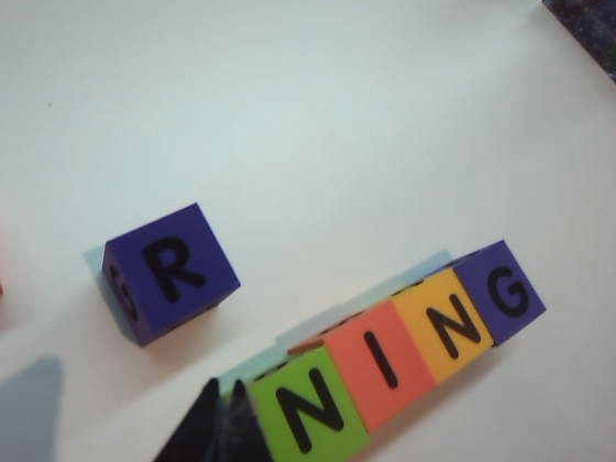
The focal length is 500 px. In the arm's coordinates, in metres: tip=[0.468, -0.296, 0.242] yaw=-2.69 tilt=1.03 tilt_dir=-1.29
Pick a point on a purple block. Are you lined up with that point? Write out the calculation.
Purple block: at (167, 268)
Going straight down, the gripper lands at: (145, 444)
Error right in the image ≈ -0.005 m, after correcting for the viewing angle (in raw pixels, the point is right of the landing spot)
Error up in the image ≈ 0.075 m
Image right, in the arm's axes = (cos(yaw), sin(yaw)) = (cos(-2.69), sin(-2.69)) = (-0.900, -0.436)
Image up, in the arm's axes = (-sin(yaw), cos(yaw)) = (0.436, -0.900)
Move = error right · image right + error up · image up = -0.005 · (-0.900, -0.436) + 0.075 · (0.436, -0.900) = (0.037, -0.065) m
New position = tip + move = (0.468, -0.296) + (0.037, -0.065) = (0.505, -0.361) m
Distance to move = √(0.037² + (-0.065)²) = 0.075 m
Lined up (within 0.02 m)? 0.075 ≥ 0.02, so no
